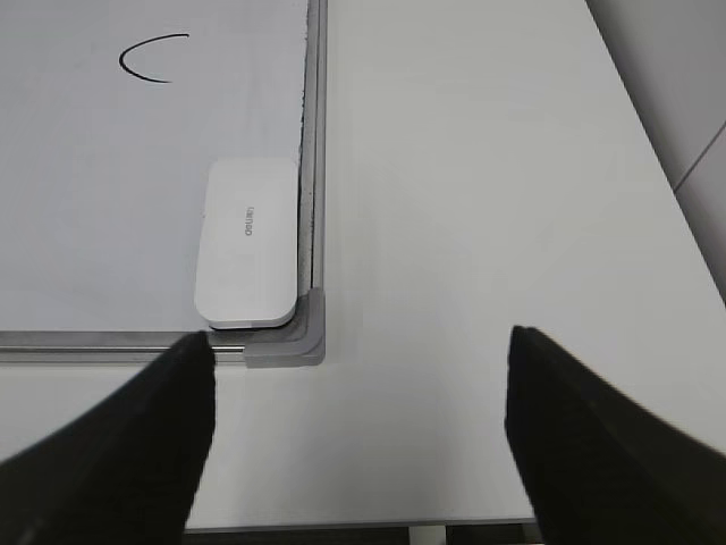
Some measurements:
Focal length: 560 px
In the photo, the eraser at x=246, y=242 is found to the left of the gripper.
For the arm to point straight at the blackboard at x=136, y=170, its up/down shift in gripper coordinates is 4.4cm down.
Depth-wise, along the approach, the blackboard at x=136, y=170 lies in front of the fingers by 30.8cm.
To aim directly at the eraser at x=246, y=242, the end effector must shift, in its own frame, down.
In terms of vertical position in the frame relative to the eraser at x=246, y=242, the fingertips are further down.
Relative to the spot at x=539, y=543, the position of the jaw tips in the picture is higher.
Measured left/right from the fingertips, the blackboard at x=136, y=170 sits 16.0cm to the left.
